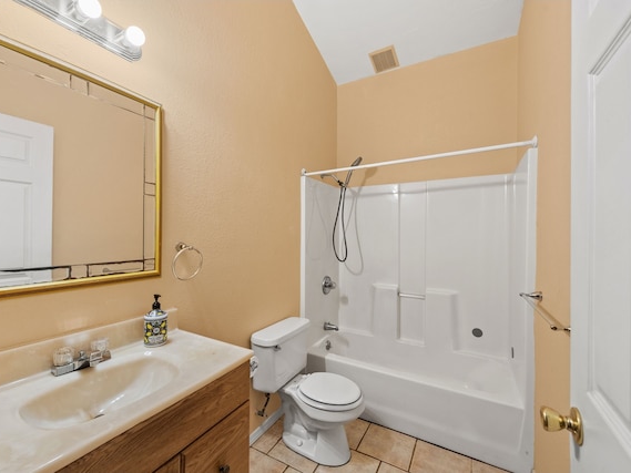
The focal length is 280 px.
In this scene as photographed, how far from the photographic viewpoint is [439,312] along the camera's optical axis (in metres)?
2.41

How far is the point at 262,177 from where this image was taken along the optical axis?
1.83 m

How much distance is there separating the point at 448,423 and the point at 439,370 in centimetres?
64

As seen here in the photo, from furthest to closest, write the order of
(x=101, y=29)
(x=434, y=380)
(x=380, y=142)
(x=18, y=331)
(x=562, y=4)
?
(x=380, y=142) → (x=434, y=380) → (x=562, y=4) → (x=101, y=29) → (x=18, y=331)

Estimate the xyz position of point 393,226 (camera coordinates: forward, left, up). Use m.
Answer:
(2.63, -0.71, 0.09)

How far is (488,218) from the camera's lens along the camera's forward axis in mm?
2304

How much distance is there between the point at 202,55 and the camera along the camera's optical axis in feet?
4.62

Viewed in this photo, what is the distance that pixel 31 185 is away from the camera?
2.78ft

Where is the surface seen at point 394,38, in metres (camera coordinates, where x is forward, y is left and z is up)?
(2.37, -0.65, 1.66)

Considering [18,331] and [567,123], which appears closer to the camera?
[18,331]

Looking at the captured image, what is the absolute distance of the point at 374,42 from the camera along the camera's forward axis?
242cm

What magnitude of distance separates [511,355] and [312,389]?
1.56 meters

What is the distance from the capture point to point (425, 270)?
249 cm

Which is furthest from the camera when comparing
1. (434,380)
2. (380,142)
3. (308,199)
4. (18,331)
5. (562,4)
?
(380,142)

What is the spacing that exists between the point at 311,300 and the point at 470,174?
5.64 ft

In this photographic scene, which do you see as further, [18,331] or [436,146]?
[436,146]

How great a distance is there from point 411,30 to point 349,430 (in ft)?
10.00

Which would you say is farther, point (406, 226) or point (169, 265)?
point (406, 226)

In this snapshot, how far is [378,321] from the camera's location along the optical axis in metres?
2.63

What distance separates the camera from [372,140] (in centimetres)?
281

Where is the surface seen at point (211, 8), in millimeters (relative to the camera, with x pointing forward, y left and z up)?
(1460, 557, 1211)

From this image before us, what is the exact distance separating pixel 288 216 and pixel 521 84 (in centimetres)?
193

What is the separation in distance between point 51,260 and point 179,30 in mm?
1146
